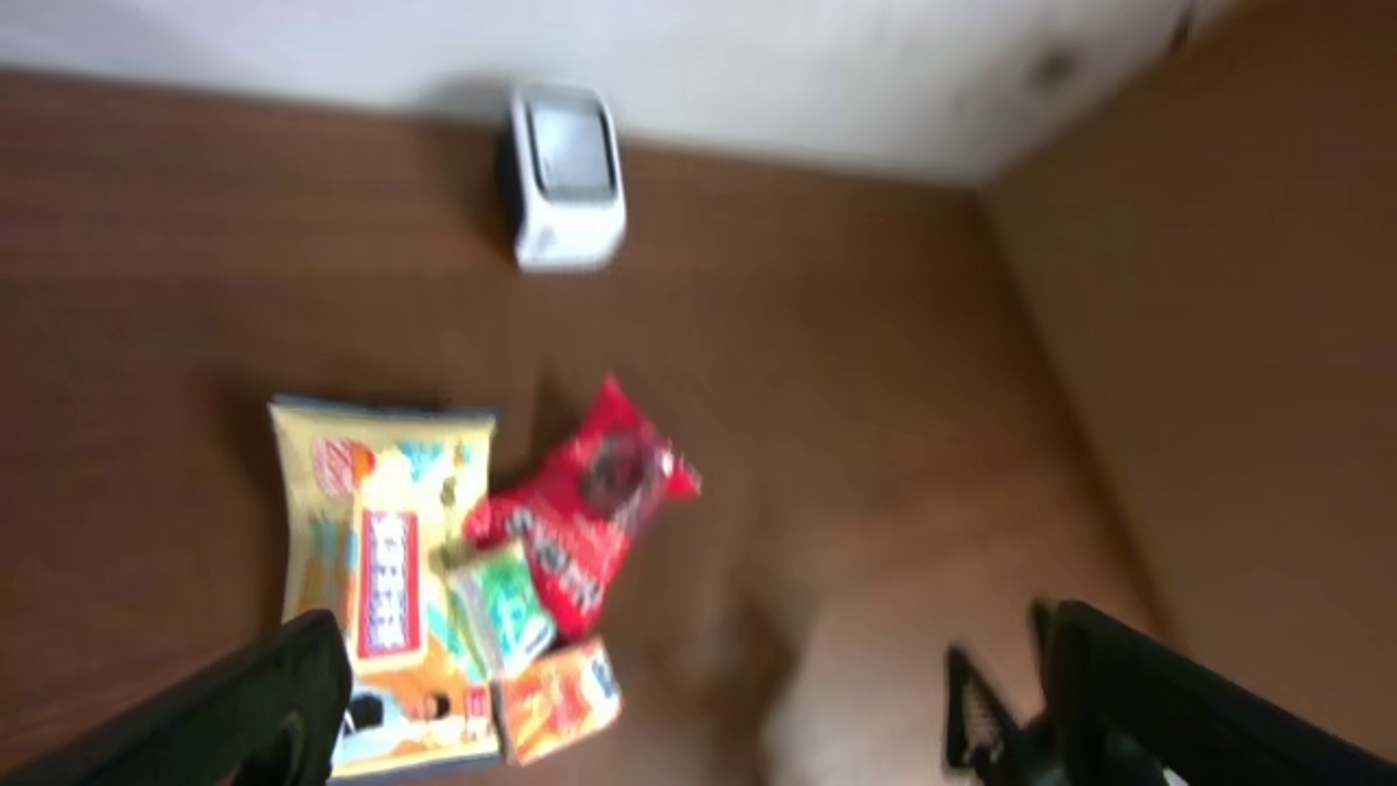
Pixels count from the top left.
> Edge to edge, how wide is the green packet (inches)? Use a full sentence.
From the image, the width of the green packet is estimated at 1.7in.
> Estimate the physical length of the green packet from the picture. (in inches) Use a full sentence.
From one end to the other, the green packet is roughly 2.9in.
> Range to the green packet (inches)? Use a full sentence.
The camera is separated from the green packet by 17.1in.
